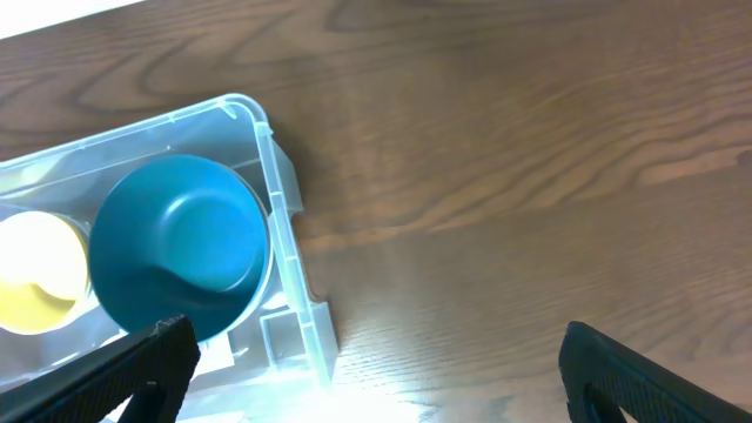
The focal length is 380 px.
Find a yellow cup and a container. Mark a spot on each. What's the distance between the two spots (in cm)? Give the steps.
Yellow cup: pixel (45, 288), depth ≈ 40.0 cm
Container: pixel (267, 363), depth ≈ 41.3 cm
Offset in the image plane ≈ 24.8 cm
Depth offset = 41.3 - 40.0 = 1.3 cm
Straight-line distance = √(offset in the image plane² + depth offset²) = √(24.8² + 1.3²) = 24.8 cm
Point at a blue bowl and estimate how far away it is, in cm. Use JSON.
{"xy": [181, 248], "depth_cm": 39.6}
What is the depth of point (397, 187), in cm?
41.7
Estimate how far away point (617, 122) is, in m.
0.40
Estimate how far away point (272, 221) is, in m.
0.31
